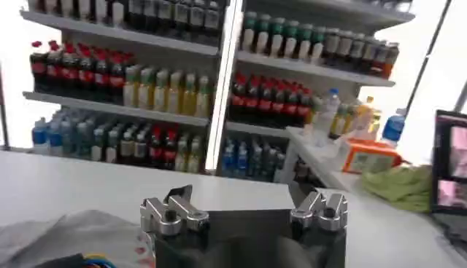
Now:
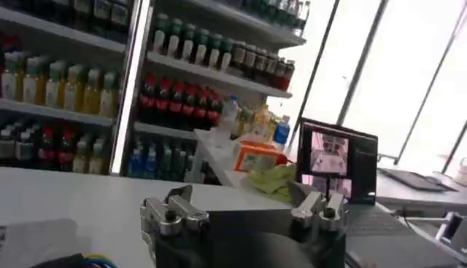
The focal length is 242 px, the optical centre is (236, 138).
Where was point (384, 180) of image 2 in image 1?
out of view
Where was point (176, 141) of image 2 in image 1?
[265, 139]
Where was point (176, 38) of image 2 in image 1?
[264, 34]
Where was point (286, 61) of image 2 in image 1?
[388, 44]
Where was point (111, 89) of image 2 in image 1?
[205, 91]
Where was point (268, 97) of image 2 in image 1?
[363, 88]
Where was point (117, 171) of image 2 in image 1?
[214, 168]
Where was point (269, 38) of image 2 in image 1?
[367, 19]
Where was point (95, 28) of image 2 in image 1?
[191, 36]
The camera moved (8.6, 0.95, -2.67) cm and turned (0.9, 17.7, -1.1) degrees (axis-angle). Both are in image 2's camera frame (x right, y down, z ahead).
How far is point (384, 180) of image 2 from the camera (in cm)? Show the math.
Match in image 1: out of view, so can't triangulate
Estimated depth ~ 128.3 cm
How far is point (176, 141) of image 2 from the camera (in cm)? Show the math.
Match in image 1: (265, 139)
Lens distortion: small
Without the rotation = (265, 139) rotated by (-0.9, -17.7, 1.1) degrees = (189, 143)
Parallax in x = 189 - 176 = 13 px
Pixels from centre = 189 - 236 = -47 px
Depth = (focal length * move right - pixels from centre * move ahead) / parallax = (242 * 8.6 - (-47) * (-2.67)) / 13 = (2081.2 - 125.49) / 13 = 1955.71 / 13 = 150.4 cm
